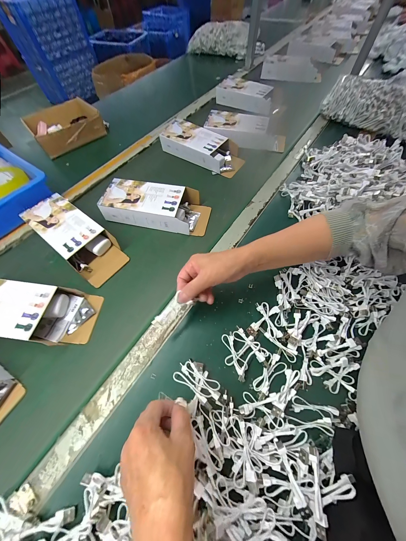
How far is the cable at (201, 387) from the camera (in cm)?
31.0
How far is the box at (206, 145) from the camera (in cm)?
58.6
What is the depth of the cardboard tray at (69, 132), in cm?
67.6
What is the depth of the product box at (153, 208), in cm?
48.4
